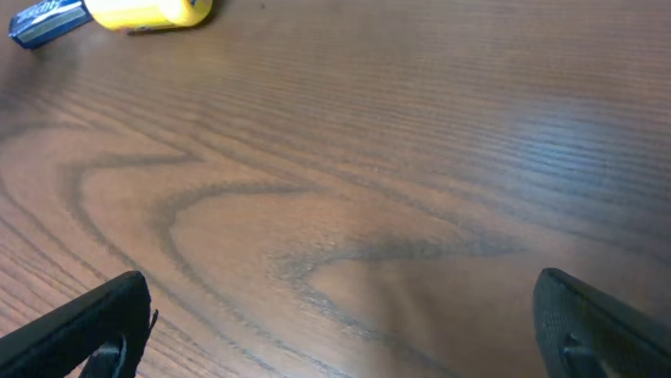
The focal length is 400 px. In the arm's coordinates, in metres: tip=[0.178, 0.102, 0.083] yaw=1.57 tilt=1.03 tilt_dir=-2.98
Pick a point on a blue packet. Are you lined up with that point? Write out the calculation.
Blue packet: at (52, 17)
Spot straight below the gripper: (393, 352)
Gap right in the image ≈ -0.302 m
Gap up in the image ≈ 0.294 m
Image right, in the arm's axes = (cos(yaw), sin(yaw)) = (cos(1.57), sin(1.57)) = (0.001, 1.000)
Image up, in the arm's axes = (-sin(yaw), cos(yaw)) = (-1.000, 0.001)
Move = gap right × image right + gap up × image up = -0.302 × (0.001, 1.000) + 0.294 × (-1.000, 0.001) = (-0.294, -0.302) m
Target = tip + move = (0.178, 0.102) + (-0.294, -0.302) = (-0.116, -0.200) m
Distance to move = √((-0.294)² + (-0.302)²) = 0.421 m
Lined up (within 0.02 m)? 0.421 ≥ 0.02, so no
